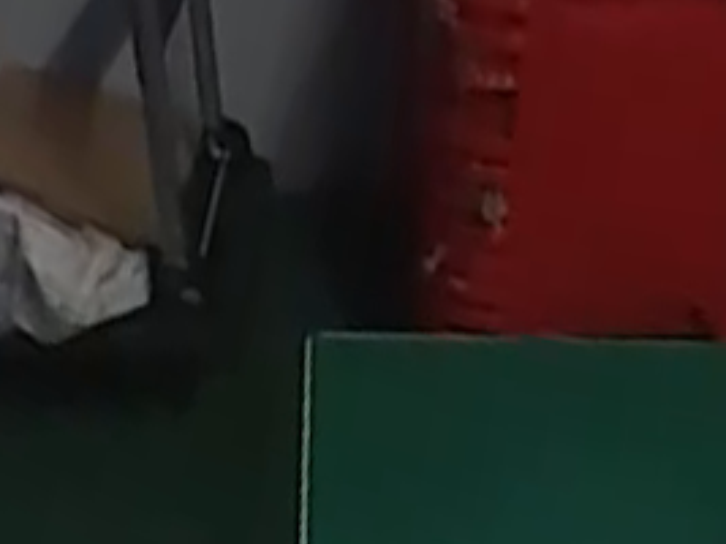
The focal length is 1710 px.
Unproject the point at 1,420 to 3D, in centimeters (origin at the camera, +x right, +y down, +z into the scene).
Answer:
(-36.1, 14.8, 169.6)

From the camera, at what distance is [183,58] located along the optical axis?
195.0 cm

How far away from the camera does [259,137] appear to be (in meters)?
1.956

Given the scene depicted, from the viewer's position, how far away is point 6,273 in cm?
169.2

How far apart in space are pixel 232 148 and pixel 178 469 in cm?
49.8

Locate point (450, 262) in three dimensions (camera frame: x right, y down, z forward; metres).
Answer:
(0.091, -0.010, 1.803)

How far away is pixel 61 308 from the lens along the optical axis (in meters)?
1.687

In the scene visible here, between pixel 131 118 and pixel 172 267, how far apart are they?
10.01 inches

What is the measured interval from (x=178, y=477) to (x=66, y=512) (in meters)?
0.114

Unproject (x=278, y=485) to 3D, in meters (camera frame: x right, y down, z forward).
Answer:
(-0.077, 0.195, 1.555)

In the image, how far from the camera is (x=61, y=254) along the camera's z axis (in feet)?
5.400

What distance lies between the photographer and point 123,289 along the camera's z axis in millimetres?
1679

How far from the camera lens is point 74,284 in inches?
65.39

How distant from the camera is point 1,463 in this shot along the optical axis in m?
1.661

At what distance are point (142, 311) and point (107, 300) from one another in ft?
0.122

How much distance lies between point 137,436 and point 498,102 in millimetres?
479

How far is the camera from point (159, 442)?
164.3 cm

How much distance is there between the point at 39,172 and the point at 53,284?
1.405ft
